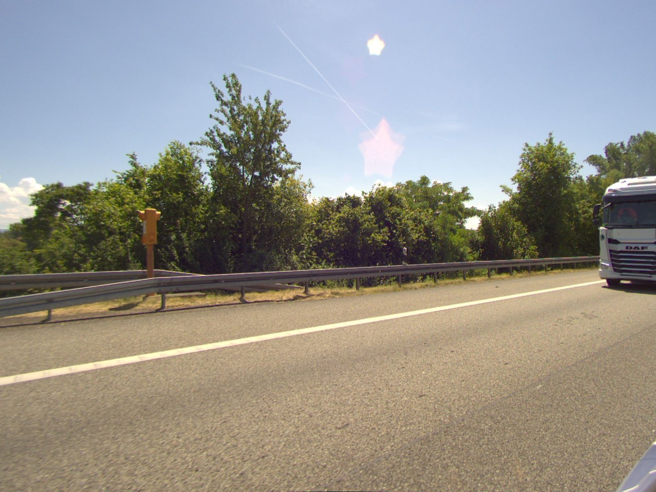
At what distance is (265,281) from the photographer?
1035cm

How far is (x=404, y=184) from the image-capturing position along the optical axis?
2514cm

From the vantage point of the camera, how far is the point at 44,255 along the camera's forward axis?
37.1ft

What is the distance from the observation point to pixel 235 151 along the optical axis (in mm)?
14114

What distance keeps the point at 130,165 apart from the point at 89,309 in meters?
9.79

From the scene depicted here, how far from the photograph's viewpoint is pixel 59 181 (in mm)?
12711

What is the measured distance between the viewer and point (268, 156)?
15.0m

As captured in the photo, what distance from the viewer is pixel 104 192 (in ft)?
43.4

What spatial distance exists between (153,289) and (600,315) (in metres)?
9.27

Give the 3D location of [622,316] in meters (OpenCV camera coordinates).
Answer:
(5.99, 1.38, 8.12)

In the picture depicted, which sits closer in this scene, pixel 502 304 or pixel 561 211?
pixel 502 304

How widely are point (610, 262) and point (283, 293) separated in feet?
38.2

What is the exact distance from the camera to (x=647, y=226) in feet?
43.0

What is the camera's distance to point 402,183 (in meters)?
24.9

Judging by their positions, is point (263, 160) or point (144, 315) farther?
point (263, 160)

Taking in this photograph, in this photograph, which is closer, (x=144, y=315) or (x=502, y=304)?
(x=144, y=315)

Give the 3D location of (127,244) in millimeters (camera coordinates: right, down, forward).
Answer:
(-5817, -46, 12003)

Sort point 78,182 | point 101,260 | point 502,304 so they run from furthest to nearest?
point 78,182
point 101,260
point 502,304

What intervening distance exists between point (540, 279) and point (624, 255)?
3142mm

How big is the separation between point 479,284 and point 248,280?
8.28m

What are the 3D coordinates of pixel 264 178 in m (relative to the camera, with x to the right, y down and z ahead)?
(-2.28, -2.31, 14.64)

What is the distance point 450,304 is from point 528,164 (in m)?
25.8

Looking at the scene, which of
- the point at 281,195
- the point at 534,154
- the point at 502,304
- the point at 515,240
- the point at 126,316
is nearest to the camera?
the point at 126,316
